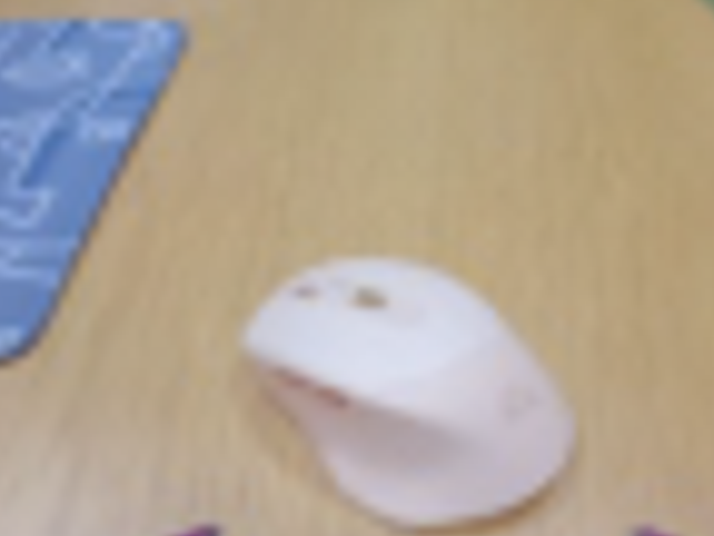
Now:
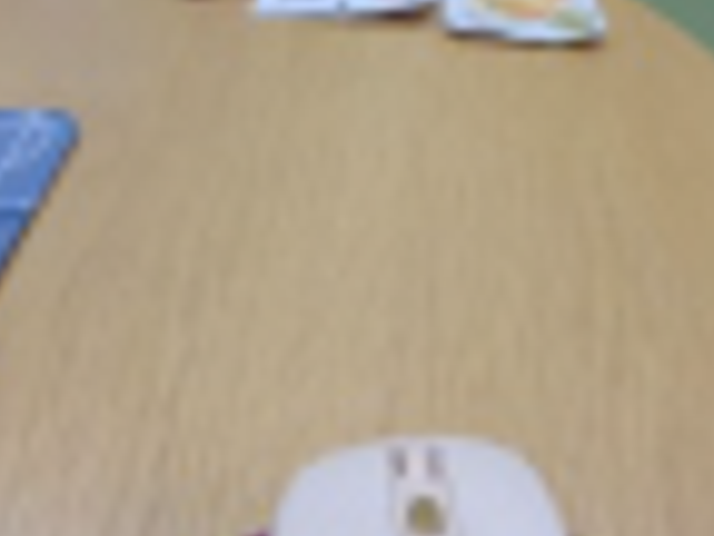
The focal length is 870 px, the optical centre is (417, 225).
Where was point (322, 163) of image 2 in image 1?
[379, 55]
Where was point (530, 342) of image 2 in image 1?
[535, 168]
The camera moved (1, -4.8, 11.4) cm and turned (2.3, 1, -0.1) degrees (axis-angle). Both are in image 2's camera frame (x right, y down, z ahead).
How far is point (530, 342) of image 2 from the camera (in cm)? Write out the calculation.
Same point in image 1: (535, 168)
Lens distortion: small
Without the rotation = (535, 168) rotated by (-2.3, -1, 0.1) degrees = (519, 203)
Shift in y = 203 - 342 = -139 px
Pixels from centre = 203 - 225 = -22 px
Depth = (focal length * move down - pixels from centre * move ahead) / shift = (870 * (-4.8) - (-22) * 11.4) / (-139) = (-4176 - (-250.8)) / (-139) = -3925.2 / (-139) = 28.2 cm
